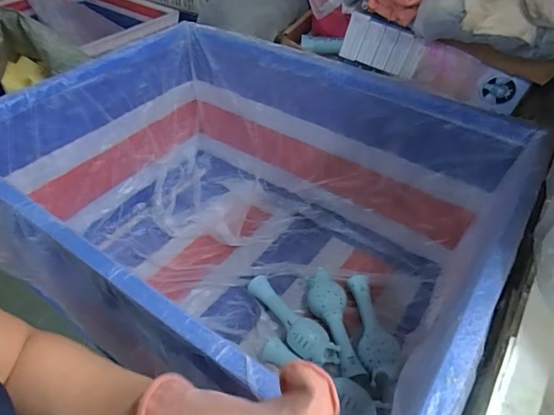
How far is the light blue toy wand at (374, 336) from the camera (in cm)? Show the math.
Edge pixels: (347, 280), (394, 382)
True size ≈ 22.2 cm
Size in the image = √((394 − 347)² + (382 − 280)²) = 112 px
Focal length ≈ 420 px
Distance from the camera = focal length × true size / size in the image = 420 × 22.2 / 112 = 83.2 cm
